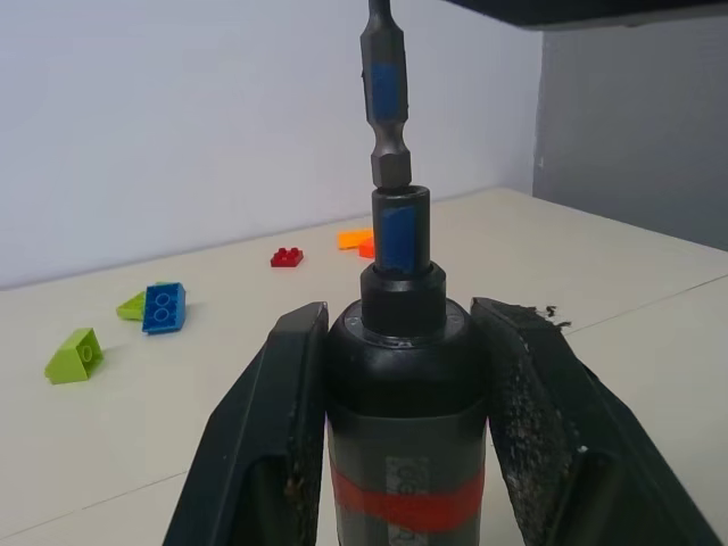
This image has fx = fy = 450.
3D distance between the spot at (143,302) and the spot at (379,36) ... 39.8 cm
3D distance between the spot at (455,439) and the spot at (88,283) ... 56.0 cm
3D distance between the spot at (232,243) and the spot at (348,400) ... 56.3 cm
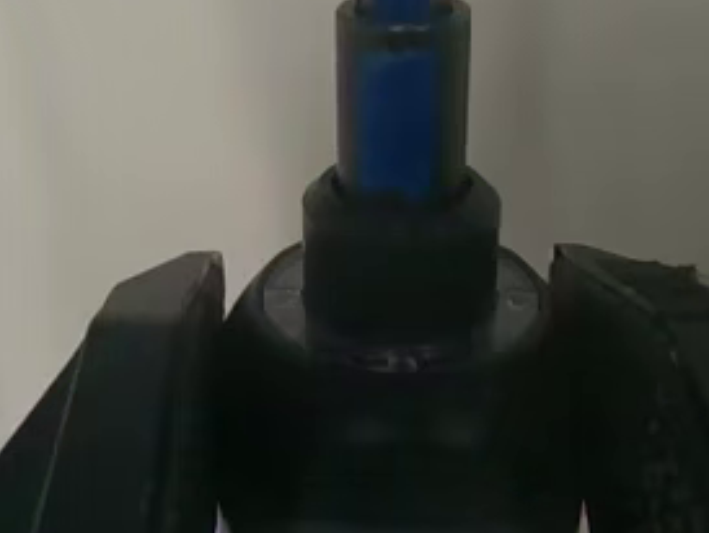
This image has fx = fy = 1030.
3D distance between the spot at (327,298) and the spot at (16,78) ... 14.1 cm
3D distance between the spot at (394,130) and the spot at (583,435) ... 3.3 cm
3D distance between the spot at (389,37) and the spot at (42,84) ... 13.9 cm
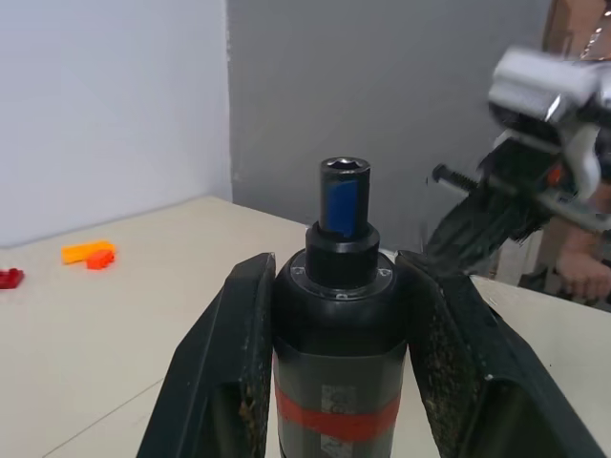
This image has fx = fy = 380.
3D distance between the spot at (306,376) and the spot at (367,324) ... 1.8 cm
3D distance between the spot at (291,444) and the spot at (224,190) ... 79.0 cm
3D distance between the spot at (514,91) and the spot at (409,282) ... 14.0 cm
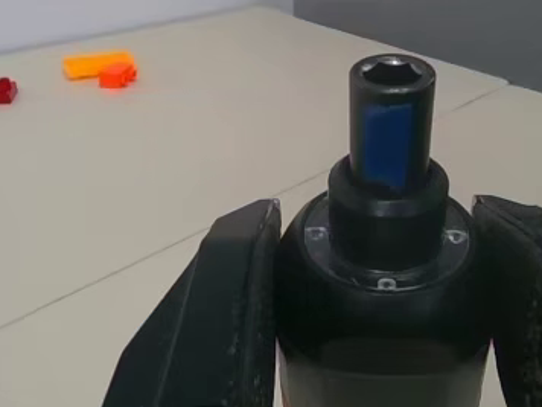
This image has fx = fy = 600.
3D distance between the spot at (264,255) and the spot at (32,93) ... 52.1 cm
3D distance between the spot at (227,311) and the spot at (334,240) ... 2.1 cm
3D distance between the spot at (84,302) and the spot at (136,63) ... 36.6 cm
